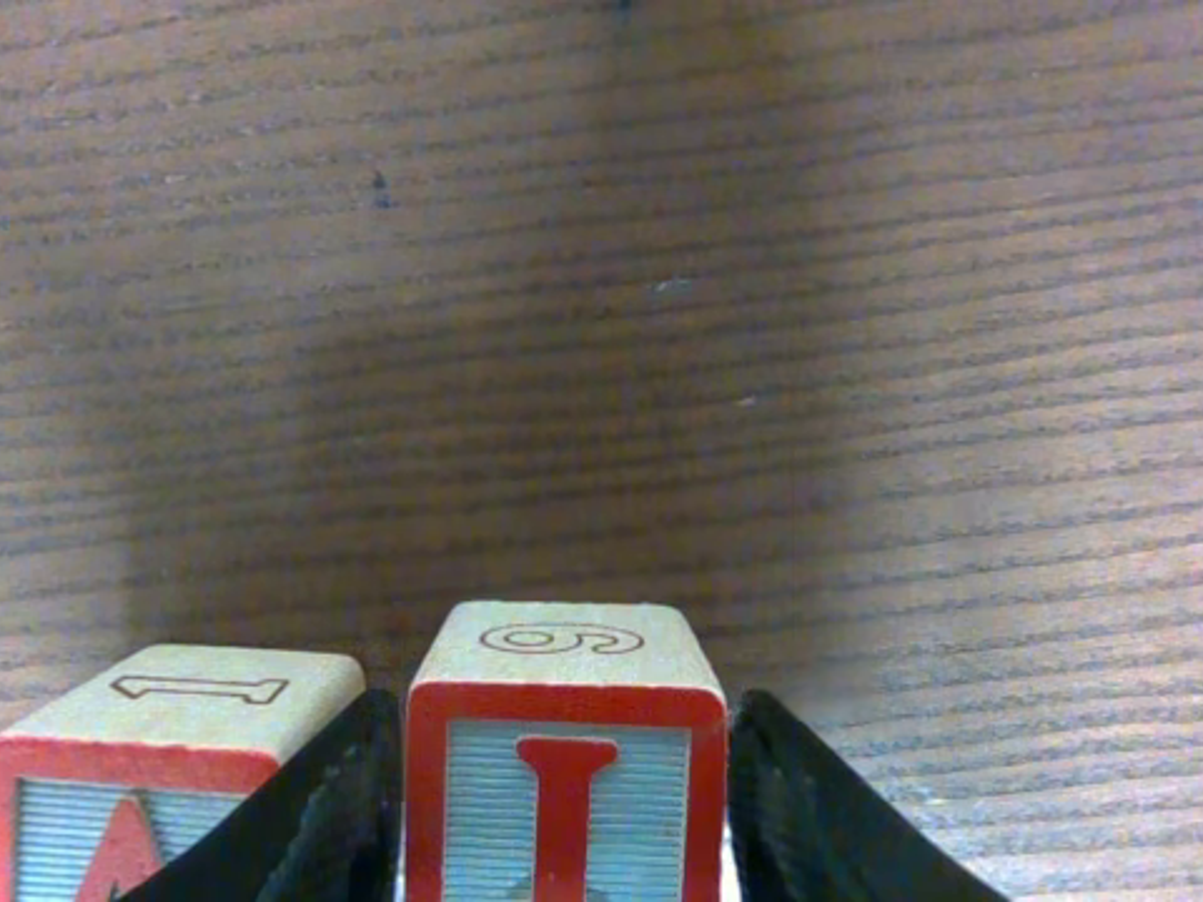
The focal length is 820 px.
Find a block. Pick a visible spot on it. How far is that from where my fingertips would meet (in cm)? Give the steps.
Where the fingertips would meet: at (549, 740), depth ~ 9.5 cm
Block: at (565, 702), depth ~ 7.5 cm
Forward = object depth - fingertip depth = 7.5 - 9.5 = -2.0 cm
Right of the fingertips ~ 0.2 cm
Down from the fingertips ~ -1.1 cm
Distance = sqrt(forward**2 + right**2 + down**2) = sqrt((-2.0)**2 + 0.2**2 + (-1.1)**2) = 2.3 cm
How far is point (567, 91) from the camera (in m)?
0.10
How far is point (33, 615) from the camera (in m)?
0.11
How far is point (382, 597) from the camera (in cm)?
10.5
